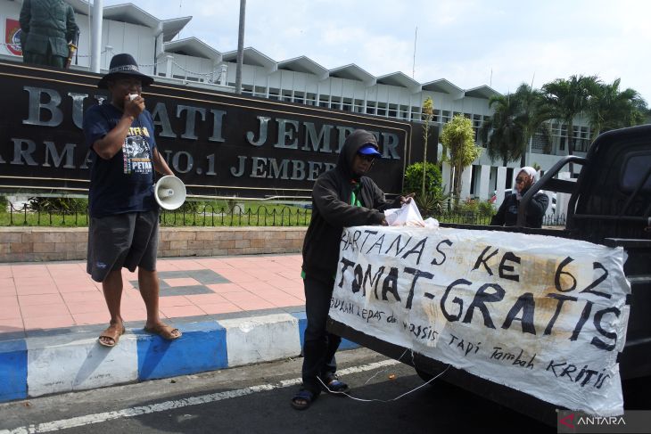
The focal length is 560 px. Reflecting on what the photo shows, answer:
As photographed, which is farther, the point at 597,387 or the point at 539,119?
the point at 539,119

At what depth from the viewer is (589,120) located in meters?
35.2

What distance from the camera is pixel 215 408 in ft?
11.8

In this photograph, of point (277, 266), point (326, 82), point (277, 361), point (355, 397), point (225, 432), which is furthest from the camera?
point (326, 82)

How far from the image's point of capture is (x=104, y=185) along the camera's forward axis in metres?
3.83

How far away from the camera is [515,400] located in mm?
2500

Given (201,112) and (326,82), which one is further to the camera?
(326,82)

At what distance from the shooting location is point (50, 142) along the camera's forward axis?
30.9 feet

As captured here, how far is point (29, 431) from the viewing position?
10.4ft

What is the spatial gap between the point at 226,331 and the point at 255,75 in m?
28.8

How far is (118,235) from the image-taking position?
380 cm

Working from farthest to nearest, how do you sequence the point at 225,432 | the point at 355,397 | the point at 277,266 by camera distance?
the point at 277,266
the point at 355,397
the point at 225,432

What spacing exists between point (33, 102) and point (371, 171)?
7.17 m

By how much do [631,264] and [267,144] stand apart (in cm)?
948

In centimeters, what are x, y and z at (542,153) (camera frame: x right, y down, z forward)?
(1595, -465, 4116)

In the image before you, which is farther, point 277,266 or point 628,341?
point 277,266

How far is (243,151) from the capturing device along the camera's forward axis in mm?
11273

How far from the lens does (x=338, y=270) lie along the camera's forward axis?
137 inches

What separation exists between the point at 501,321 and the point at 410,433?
1.16 meters

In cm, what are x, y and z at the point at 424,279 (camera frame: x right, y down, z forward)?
(51, 33, 292)

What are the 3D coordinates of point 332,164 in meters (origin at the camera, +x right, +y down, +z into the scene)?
(0.15, -1.17, 12.49)

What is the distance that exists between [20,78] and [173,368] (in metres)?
7.04

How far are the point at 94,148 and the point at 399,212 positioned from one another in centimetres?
201
